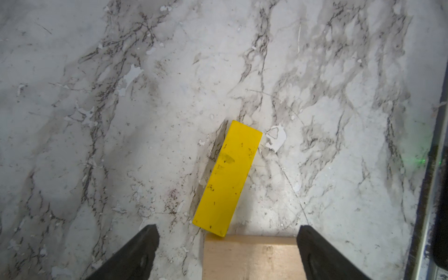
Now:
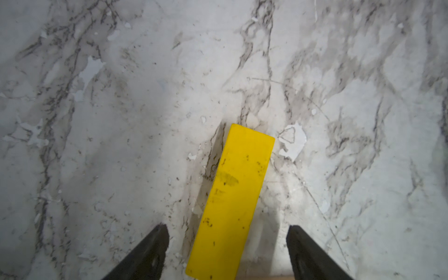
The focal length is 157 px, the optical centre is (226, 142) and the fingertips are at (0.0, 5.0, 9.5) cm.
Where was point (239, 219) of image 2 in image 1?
[233, 187]
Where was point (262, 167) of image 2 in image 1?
[252, 152]
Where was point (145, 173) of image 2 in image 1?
[166, 152]
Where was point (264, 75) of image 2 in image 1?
[258, 88]
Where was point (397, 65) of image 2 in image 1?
[356, 89]
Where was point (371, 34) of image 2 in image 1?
[338, 65]
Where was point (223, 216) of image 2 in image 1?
[222, 184]
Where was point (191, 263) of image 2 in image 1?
[197, 215]
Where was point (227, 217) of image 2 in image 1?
[225, 184]
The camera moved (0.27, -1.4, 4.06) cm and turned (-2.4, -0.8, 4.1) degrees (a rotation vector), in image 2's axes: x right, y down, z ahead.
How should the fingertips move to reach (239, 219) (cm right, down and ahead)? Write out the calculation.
In image 1: (233, 187)
Lens distortion: small
Without the rotation = (233, 187) rotated by (2.4, 0.8, -4.1) degrees = (238, 179)
Disparity in y = 179 − 219 = -40 px
Pixels from centre = 179 − 142 = 37 px
Depth = (focal length × move down − pixels from centre × move ahead) / disparity = (157 × (-1.4) − 37 × 4.06) / (-40) = (-219.8 − 150.22) / (-40) = -370.02 / (-40) = 9.3 cm
Right of the camera ≈ 0.8 cm
Down from the camera ≈ 4.2 cm
Offset = (right, down, depth) − fingertips = (0.8, 4.2, 9.3) − (0.0, 5.0, 9.5) = (0.8, -0.8, -0.2) cm
Between the fingers? yes
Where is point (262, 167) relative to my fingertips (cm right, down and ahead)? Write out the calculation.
In image 1: (252, 152)
Lens distortion: small
Without the rotation = (252, 152) rotated by (2.4, 0.8, -4.1) degrees = (255, 143)
Disparity in y = 143 − 167 = -24 px
Pixels from centre = 143 − 142 = 1 px
Depth = (focal length × move down − pixels from centre × move ahead) / disparity = (157 × (-1.4) − 1 × 4.06) / (-24) = (-219.8 − 4.06) / (-24) = -223.86 / (-24) = 9.3 cm
Right of the camera = (x − centre x) × depth / focal length = (262 − 226) × 9.3 / 157 = 2.1 cm
Down from the camera = (y − centre y) × depth / focal length = (167 − 142) × 9.3 / 157 = 1.5 cm
Offset = (right, down, depth) − fingertips = (2.1, 1.5, 9.3) − (0.0, 5.0, 9.5) = (2.1, -3.5, -0.2) cm
Between the fingers? no
